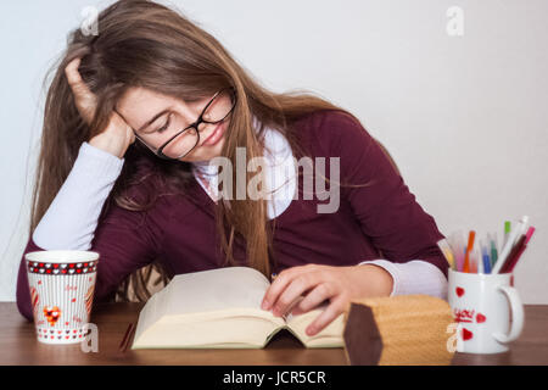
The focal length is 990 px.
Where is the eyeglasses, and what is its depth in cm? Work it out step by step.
Position in the image: (194, 129)
Endpoints: (158, 156), (235, 94)
Span in pixels = sqrt((235 - 158)**2 + (156 - 94)**2) = 99 px
True span ~ 13.6 cm
Depth = focal length * true span / span in pixels = 990 * 13.6 / 99 = 136.0 cm
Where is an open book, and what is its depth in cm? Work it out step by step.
Position in the image: (222, 313)
Endpoints: (141, 311), (341, 321)
Span in pixels = sqrt((341 - 141)**2 + (321 - 311)**2) = 200 px
True span ~ 21.9 cm
Depth = focal length * true span / span in pixels = 990 * 21.9 / 200 = 108.4 cm
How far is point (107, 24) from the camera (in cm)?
136.4
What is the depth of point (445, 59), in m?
1.71
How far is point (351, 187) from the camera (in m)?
1.42
